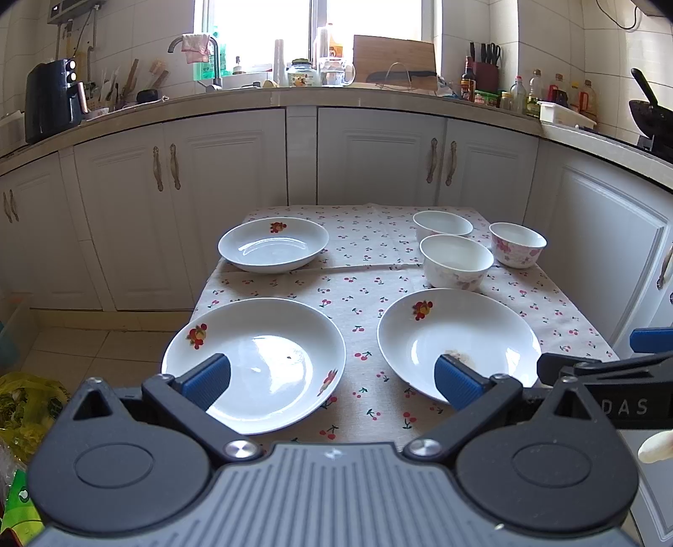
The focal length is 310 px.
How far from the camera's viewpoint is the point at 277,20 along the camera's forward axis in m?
1.02

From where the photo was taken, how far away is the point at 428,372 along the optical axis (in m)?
0.30

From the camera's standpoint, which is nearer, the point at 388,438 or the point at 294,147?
the point at 388,438

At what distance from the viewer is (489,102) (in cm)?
101.9

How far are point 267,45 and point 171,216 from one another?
2.895 ft

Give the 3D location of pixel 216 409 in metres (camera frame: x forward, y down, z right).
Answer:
(0.260, 0.118, -0.109)

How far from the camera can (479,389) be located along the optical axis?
0.09 meters

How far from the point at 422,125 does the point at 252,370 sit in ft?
2.70

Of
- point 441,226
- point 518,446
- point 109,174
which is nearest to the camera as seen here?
point 518,446

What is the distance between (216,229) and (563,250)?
111.4cm

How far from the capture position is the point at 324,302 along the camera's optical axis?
41.1 centimetres

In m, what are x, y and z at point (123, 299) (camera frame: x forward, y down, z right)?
(1.039, 0.070, -0.833)

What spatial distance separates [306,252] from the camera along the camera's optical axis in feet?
1.72

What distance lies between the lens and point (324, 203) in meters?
0.93

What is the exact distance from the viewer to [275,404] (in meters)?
0.27

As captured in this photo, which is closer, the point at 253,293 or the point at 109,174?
the point at 253,293

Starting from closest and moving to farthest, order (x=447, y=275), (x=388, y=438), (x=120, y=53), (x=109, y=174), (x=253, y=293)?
(x=388, y=438) → (x=447, y=275) → (x=253, y=293) → (x=109, y=174) → (x=120, y=53)

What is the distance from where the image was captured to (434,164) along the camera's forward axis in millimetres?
876

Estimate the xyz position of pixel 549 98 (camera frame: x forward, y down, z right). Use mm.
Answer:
(904, -765, 898)

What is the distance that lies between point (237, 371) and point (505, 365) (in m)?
0.29

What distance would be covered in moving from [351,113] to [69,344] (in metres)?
1.44

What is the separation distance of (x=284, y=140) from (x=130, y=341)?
0.97m

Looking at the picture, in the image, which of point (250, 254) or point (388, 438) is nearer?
point (388, 438)
